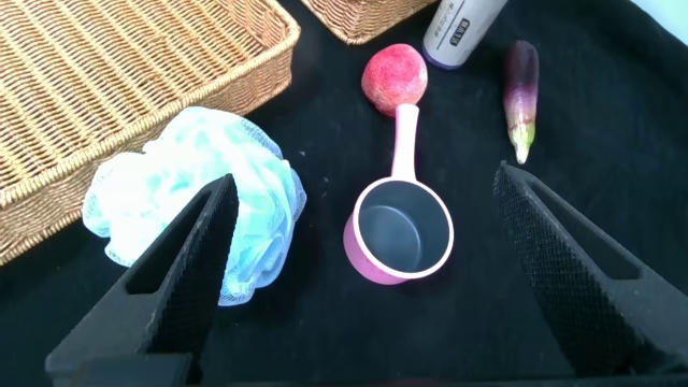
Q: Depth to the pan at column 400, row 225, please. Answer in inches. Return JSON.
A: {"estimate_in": 13.5}
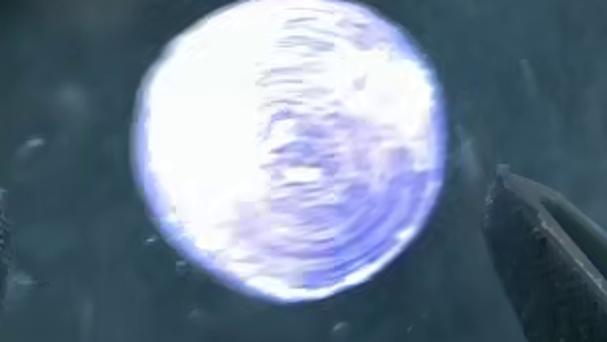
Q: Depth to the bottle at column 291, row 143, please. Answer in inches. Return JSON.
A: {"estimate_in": 5.1}
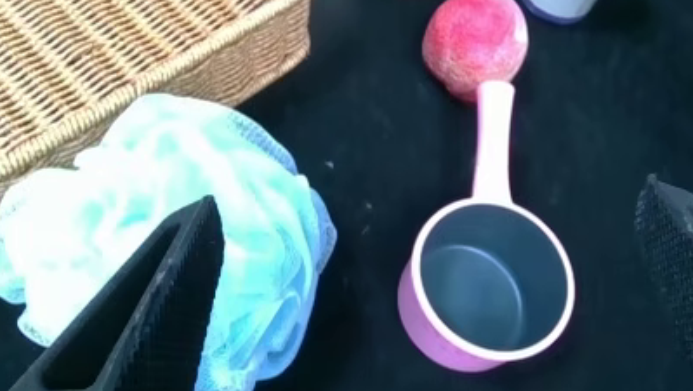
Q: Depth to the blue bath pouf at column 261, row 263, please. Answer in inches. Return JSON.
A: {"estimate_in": 9.0}
